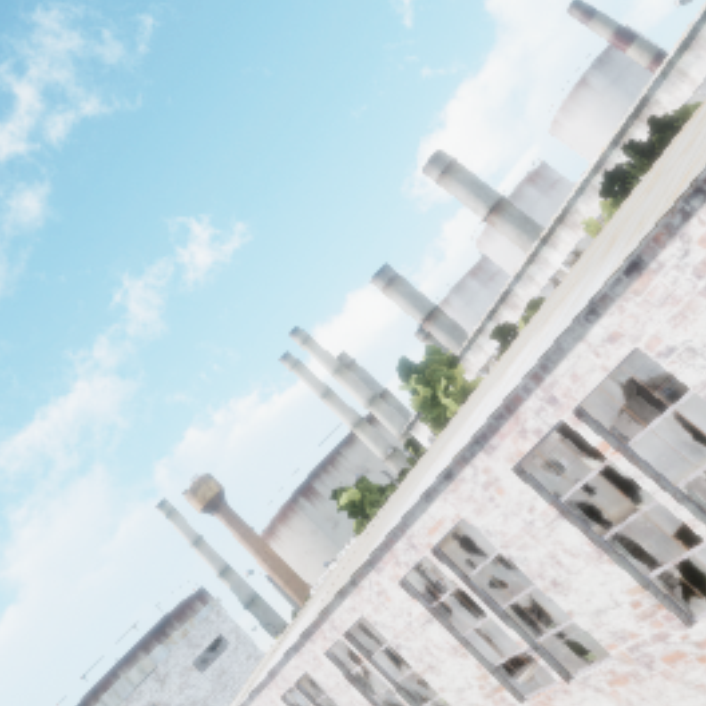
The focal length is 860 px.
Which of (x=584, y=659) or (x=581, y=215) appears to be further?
(x=581, y=215)

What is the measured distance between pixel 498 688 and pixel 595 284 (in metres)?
10.3

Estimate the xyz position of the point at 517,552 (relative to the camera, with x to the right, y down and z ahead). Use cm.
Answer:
(261, 312, 1493)

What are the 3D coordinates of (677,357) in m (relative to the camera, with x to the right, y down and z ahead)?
(3.71, -0.05, 10.38)

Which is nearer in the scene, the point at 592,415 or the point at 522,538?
the point at 592,415

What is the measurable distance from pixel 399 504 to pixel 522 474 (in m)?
6.88

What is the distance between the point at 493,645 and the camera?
1238 inches

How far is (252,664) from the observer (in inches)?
2568

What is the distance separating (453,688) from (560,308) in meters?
9.70

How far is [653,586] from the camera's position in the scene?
43.9 feet

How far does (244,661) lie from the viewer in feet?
214

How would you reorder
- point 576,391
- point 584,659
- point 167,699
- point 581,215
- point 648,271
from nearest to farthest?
point 648,271, point 576,391, point 584,659, point 581,215, point 167,699

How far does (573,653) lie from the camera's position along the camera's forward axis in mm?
18044

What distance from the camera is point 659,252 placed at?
9.65 meters

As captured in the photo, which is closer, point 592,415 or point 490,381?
point 592,415

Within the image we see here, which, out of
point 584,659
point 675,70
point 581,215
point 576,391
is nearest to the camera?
point 576,391

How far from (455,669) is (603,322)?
35.1 ft

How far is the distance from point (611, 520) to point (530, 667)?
22.7 feet

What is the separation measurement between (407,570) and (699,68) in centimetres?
3476

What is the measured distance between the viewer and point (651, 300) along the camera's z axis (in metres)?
10.1

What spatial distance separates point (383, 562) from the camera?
18342 millimetres

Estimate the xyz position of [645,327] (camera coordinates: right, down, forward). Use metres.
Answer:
(3.38, -0.39, 10.41)

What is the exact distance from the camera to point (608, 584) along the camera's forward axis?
13.9m
